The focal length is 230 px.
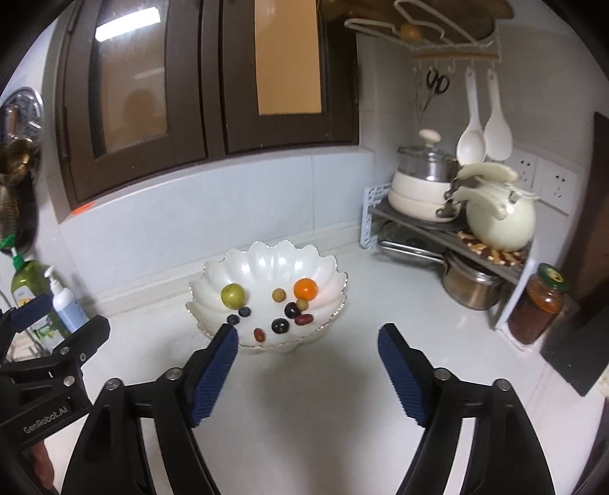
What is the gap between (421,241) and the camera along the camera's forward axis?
0.577 metres

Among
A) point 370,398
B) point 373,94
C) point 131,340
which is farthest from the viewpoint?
point 373,94

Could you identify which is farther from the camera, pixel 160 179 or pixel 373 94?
pixel 373 94

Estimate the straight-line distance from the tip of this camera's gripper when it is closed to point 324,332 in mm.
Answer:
274

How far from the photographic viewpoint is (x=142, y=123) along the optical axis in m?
0.344

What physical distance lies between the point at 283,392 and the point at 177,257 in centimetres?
35.2

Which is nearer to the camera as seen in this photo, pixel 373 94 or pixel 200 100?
pixel 200 100

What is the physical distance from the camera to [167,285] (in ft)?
1.491

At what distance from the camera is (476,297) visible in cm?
38.0

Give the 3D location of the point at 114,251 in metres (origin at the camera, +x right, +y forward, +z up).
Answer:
(-0.408, 0.372, 0.020)

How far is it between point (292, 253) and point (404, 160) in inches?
12.39

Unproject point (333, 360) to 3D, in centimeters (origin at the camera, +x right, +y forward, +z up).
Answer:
(4.0, 33.9, -15.3)

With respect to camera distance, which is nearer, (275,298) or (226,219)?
(275,298)

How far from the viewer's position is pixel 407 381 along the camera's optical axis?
0.074 m

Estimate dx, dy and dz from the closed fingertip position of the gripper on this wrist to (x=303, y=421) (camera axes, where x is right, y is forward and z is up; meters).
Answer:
(-0.007, 0.127, -0.173)

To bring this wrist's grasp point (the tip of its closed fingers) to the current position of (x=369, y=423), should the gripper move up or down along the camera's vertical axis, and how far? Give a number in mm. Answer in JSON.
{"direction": "down", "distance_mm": 175}

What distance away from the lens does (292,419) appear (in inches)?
10.21

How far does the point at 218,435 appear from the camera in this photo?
0.232 meters

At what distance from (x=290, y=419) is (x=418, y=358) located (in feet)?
0.841

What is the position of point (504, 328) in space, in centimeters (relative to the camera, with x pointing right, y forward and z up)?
(39.5, 33.5, -13.5)

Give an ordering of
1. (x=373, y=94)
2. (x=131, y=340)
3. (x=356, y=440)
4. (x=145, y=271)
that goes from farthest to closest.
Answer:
(x=373, y=94)
(x=145, y=271)
(x=131, y=340)
(x=356, y=440)

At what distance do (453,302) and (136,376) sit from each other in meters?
0.632

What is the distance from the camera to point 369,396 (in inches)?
11.09

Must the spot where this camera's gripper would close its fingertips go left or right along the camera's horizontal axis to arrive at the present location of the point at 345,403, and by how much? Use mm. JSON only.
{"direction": "right", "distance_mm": 50}

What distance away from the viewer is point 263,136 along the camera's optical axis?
47.4cm

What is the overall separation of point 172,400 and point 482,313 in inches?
20.93

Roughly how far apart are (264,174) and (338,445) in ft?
1.599
